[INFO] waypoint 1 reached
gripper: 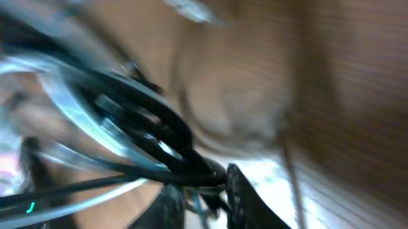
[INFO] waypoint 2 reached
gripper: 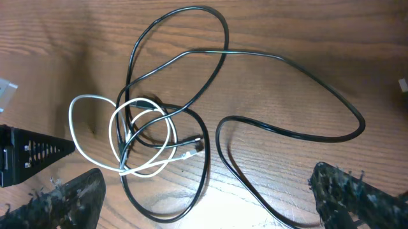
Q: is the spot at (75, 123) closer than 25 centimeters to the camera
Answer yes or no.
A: no
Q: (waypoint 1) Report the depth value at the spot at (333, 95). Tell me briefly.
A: 10.5 centimeters from the camera.
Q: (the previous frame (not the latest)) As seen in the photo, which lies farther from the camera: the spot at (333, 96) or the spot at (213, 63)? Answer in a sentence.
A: It's the spot at (213, 63).
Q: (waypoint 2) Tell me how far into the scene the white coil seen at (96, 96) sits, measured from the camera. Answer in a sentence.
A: It's about 34.4 centimeters away.
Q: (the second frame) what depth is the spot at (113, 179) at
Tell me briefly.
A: Depth: 31.7 centimeters.
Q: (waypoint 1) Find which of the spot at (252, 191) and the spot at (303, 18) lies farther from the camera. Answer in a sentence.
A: The more distant is the spot at (303, 18).
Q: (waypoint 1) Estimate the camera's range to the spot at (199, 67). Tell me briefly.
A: Roughly 16.2 centimeters.
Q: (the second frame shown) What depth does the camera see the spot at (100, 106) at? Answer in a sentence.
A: The depth is 34.1 centimeters.
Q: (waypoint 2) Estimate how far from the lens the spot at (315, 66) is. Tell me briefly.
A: Maybe 22.8 centimeters.
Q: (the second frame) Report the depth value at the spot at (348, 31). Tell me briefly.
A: Around 21.9 centimeters.
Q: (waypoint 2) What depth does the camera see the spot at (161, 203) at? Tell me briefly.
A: About 28.3 centimeters.
